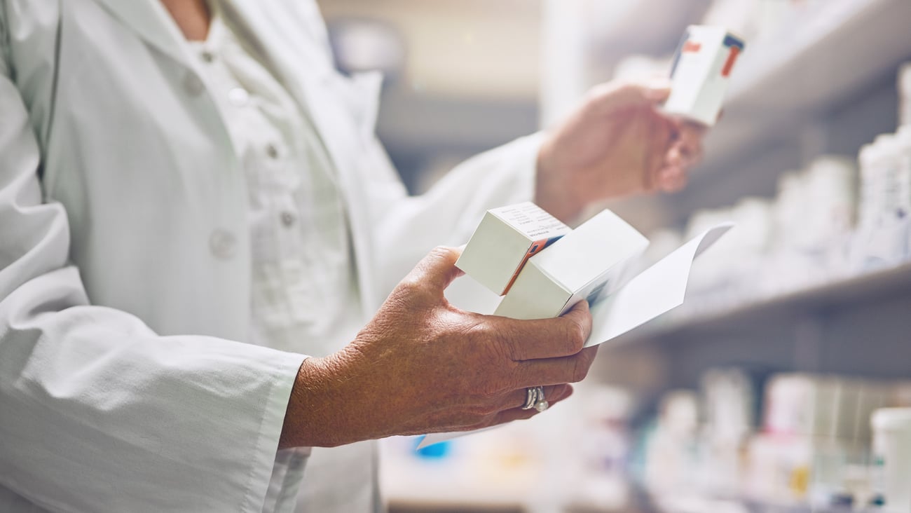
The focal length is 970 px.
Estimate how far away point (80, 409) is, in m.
0.477
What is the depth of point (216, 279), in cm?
57.7
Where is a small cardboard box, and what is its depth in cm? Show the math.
Location: (574, 269)
Endpoints: (497, 315), (637, 230)
Size in pixels = √((637 - 497)² + (315 - 230)²) = 164 px
Real size ≈ 8.0 cm
Distance from the camera = focal length · real size / size in pixels = 970 · 8.0 / 164 = 47.3 cm
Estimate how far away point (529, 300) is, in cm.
47.0
